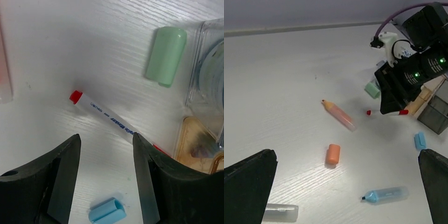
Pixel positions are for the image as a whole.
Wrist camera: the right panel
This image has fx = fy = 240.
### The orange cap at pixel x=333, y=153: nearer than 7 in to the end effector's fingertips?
No

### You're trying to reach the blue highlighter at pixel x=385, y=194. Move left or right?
Right

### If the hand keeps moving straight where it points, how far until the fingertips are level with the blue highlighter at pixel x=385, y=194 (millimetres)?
Approx. 114 mm

